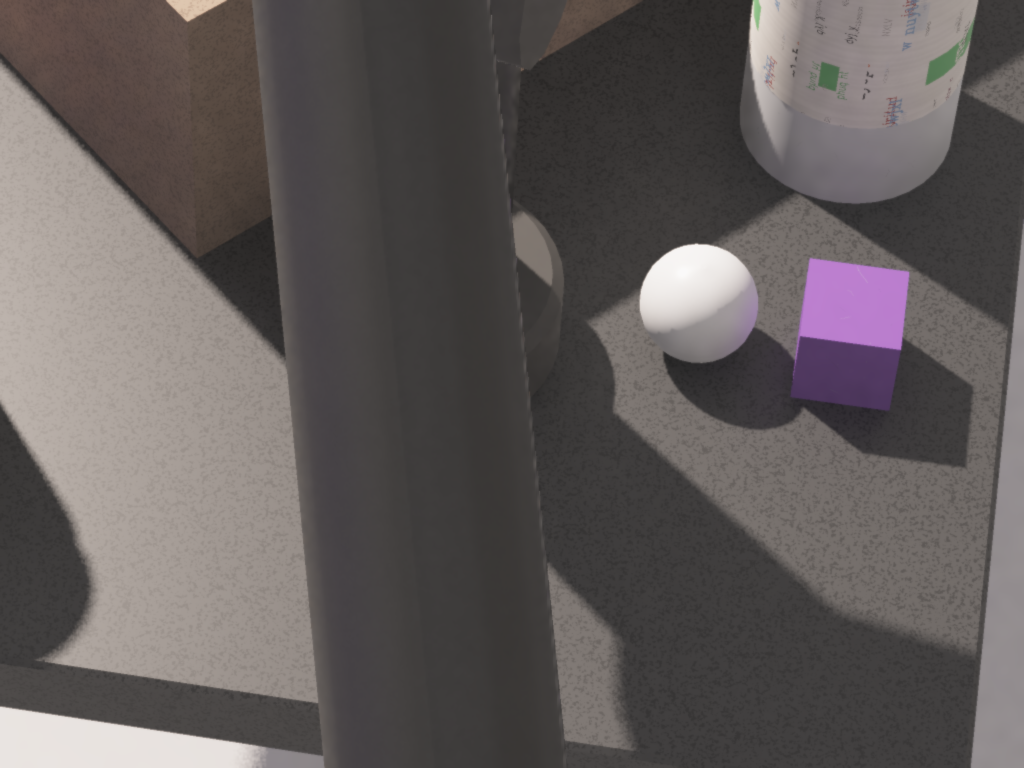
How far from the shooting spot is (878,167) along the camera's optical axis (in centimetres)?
135.6

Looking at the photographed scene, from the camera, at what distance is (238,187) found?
1332 mm

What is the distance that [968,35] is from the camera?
1334 millimetres

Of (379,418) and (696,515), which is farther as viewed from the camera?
(696,515)

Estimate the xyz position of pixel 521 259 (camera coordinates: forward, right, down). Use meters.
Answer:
(1.304, 0.003, -0.042)

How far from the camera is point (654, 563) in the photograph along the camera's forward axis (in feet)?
4.181

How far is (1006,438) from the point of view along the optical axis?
7.195ft

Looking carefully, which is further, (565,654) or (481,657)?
(565,654)

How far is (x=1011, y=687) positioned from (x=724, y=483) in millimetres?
831

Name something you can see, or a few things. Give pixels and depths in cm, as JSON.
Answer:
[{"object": "ball", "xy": [699, 303], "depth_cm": 129.5}]

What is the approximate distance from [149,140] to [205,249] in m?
0.044

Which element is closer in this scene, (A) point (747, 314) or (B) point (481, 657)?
(B) point (481, 657)

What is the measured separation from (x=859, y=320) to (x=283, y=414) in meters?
0.195

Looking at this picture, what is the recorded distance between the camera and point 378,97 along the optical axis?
33.16 inches

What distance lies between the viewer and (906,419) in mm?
1314

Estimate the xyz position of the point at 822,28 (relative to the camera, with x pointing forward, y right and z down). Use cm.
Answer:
(130.6, 10.4, -11.9)

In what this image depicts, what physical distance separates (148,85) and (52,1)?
0.057 m

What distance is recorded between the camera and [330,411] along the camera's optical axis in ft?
2.762
